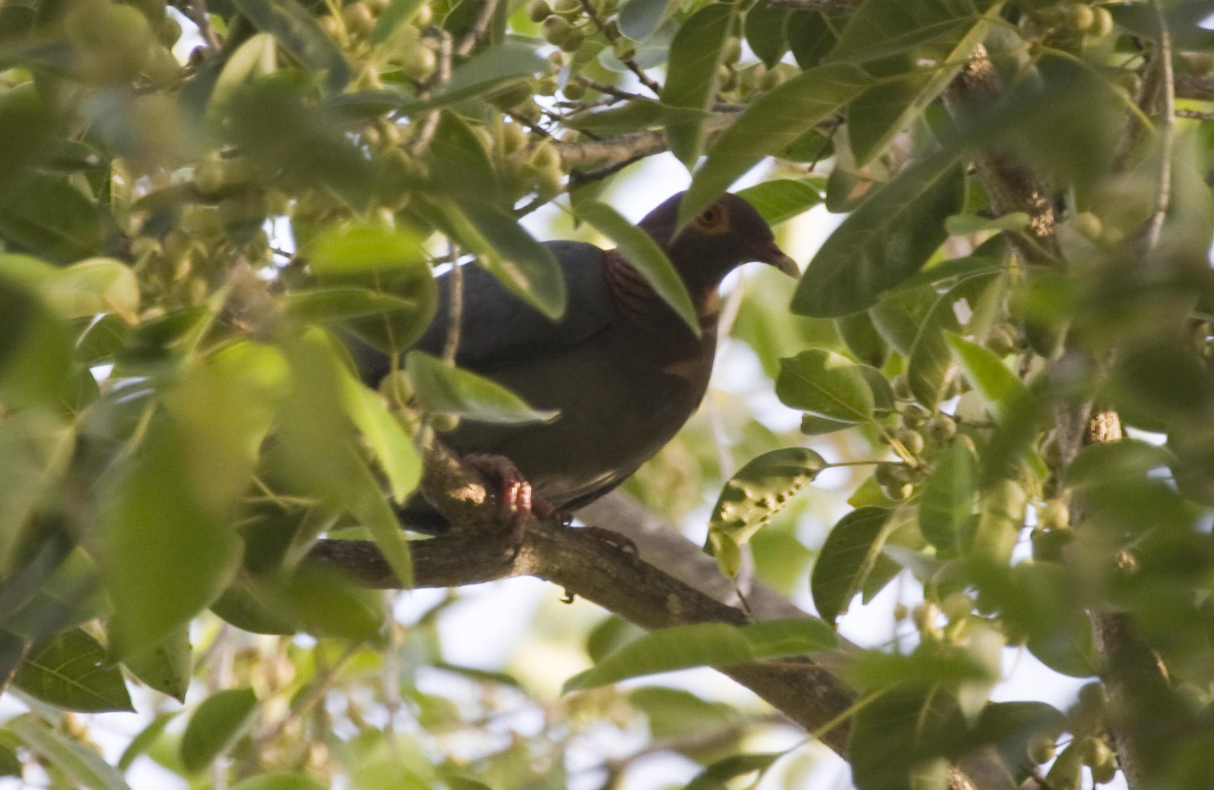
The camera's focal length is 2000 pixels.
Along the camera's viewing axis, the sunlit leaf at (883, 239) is 82.8 cm out.
